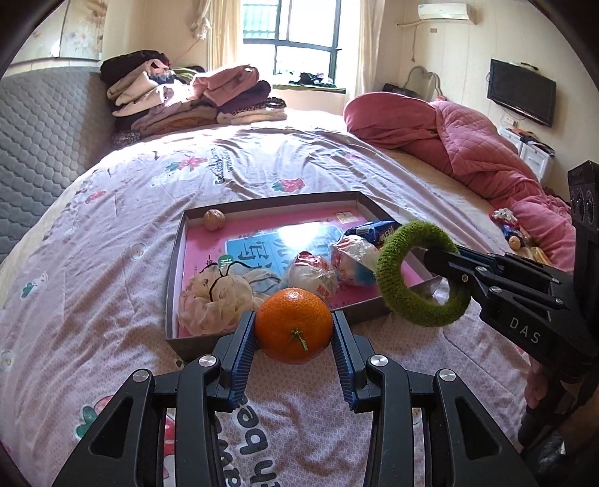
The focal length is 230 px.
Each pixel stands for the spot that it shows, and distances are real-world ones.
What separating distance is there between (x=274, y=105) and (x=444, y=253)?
127.8 centimetres

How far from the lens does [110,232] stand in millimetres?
308

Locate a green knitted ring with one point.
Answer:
[389, 262]

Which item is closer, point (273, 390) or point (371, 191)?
point (273, 390)

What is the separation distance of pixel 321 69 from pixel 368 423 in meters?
3.890

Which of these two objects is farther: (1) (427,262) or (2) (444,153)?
(2) (444,153)

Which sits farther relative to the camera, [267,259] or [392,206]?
[392,206]

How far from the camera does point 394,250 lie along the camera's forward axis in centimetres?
13.9

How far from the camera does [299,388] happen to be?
0.550ft

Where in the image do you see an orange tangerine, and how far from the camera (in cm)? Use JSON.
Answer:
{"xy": [292, 332], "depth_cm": 9.7}

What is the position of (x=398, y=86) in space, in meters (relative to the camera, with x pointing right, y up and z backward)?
(1.457, 2.430, -2.397)

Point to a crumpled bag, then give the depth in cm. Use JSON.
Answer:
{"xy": [213, 296], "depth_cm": 18.2}

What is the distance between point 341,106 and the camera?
256.0 cm

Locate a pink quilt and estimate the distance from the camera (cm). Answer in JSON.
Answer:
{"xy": [468, 142], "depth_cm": 53.2}

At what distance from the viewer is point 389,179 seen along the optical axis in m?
0.527

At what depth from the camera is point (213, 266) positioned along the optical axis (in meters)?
0.205

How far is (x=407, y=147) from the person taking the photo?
2.474ft

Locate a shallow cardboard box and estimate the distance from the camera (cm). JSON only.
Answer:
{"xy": [175, 262], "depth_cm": 24.3}

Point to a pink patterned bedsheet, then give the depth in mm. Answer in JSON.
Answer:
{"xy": [112, 262], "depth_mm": 252}

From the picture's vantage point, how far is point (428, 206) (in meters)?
0.427

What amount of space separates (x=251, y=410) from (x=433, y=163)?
0.897 metres

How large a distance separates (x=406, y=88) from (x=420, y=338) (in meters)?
3.555

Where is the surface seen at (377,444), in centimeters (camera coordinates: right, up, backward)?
(2.1, -4.7, -4.2)
